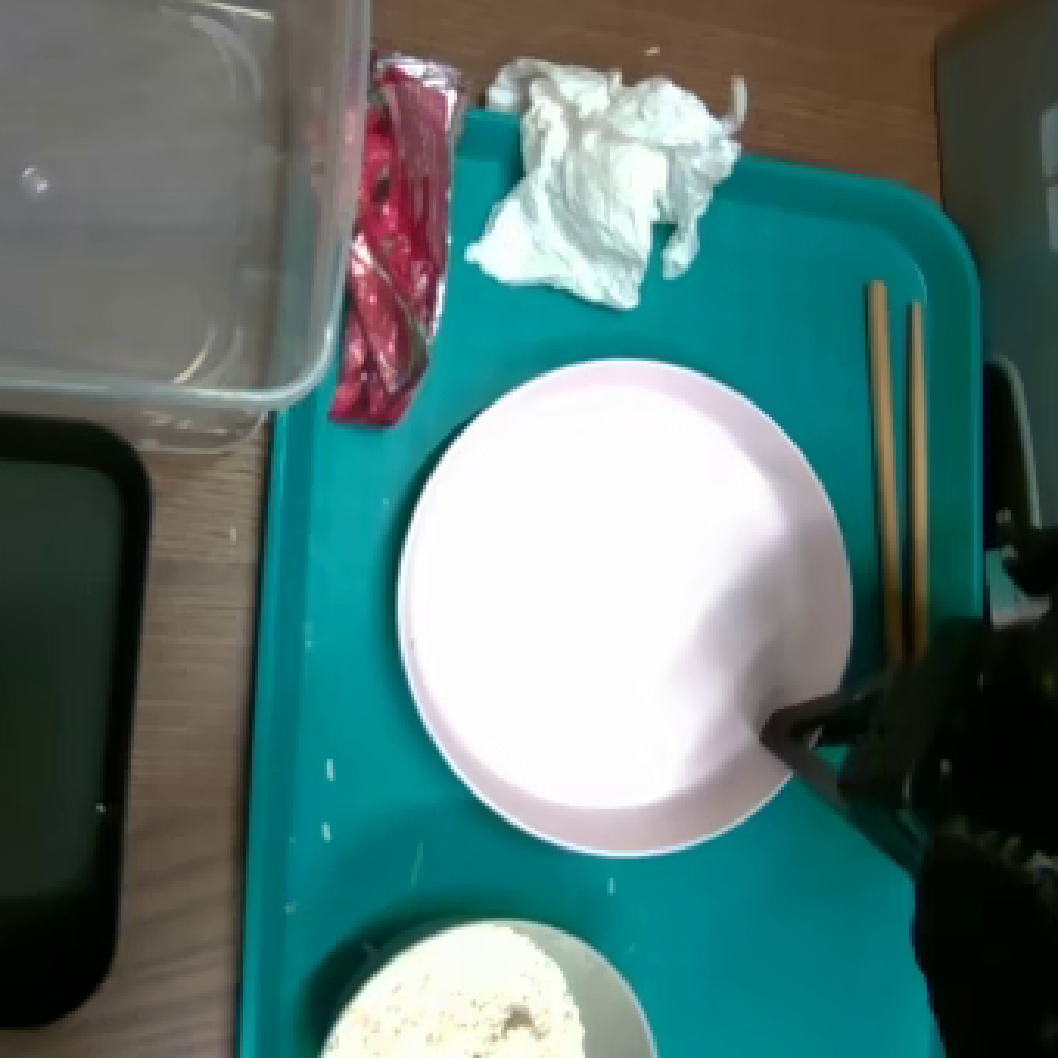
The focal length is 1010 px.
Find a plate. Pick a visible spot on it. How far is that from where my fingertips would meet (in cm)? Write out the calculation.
Where the fingertips would meet: pixel (429, 858), depth ≈ 9.5 cm
Plate: pixel (627, 571), depth ≈ 40.5 cm
Ahead = object depth - fingertip depth = 40.5 - 9.5 = 31.0 cm
Right of the fingertips ≈ 7.6 cm
Down from the fingertips ≈ -0.6 cm
Total distance = √(ahead² + right² + down²) = √(31.0² + 7.6² + (-0.6)²) = 31.9 cm
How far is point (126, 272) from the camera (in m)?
0.368
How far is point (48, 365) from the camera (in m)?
0.358
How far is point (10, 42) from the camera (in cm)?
36.5
